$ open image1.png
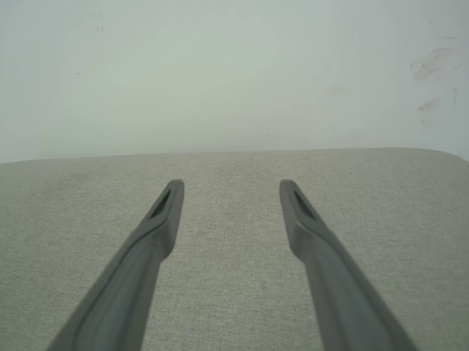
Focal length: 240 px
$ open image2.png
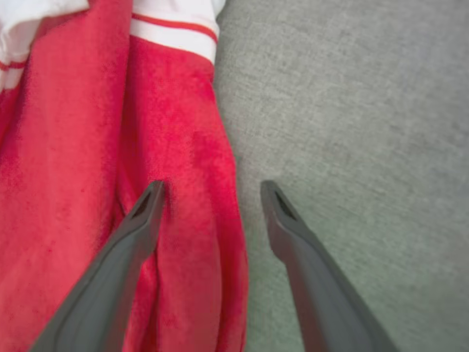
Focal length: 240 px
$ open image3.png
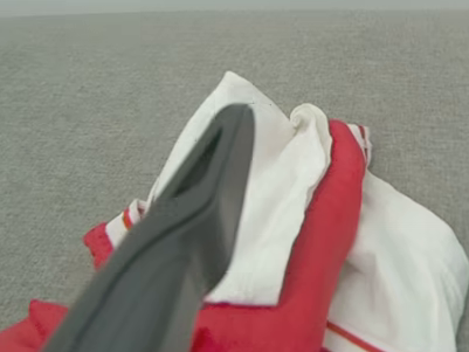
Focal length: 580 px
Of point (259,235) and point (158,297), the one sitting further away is point (259,235).
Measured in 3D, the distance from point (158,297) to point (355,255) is 193 millimetres.
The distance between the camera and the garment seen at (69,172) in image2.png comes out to 90 millimetres.
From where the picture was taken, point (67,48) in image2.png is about 93 millimetres away.
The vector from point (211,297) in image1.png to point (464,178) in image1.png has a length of 400 millimetres.
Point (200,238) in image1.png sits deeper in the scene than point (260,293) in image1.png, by 57 millimetres.
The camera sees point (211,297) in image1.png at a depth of 219 millimetres.
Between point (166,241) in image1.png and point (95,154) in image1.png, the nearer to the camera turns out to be point (166,241) in image1.png.
